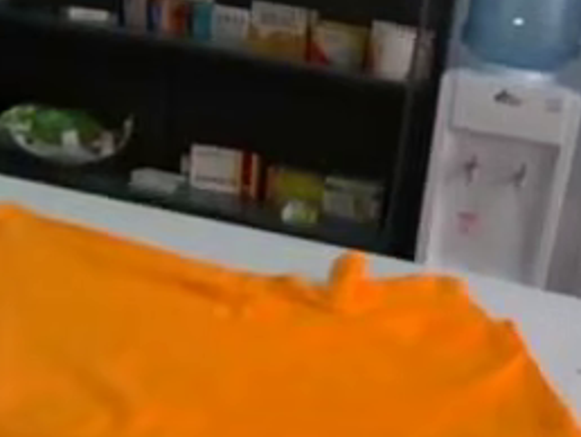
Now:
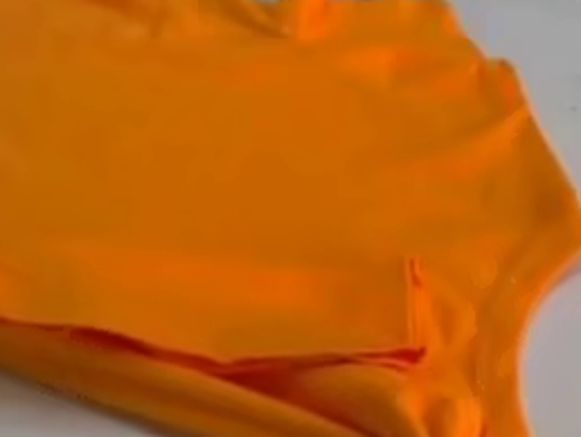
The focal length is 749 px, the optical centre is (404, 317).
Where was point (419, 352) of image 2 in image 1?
out of view
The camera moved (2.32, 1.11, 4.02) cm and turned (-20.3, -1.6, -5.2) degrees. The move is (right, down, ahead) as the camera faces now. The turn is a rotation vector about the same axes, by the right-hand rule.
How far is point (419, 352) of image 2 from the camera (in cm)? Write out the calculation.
In image 1: out of view, so can't triangulate
Depth ≈ 27.4 cm
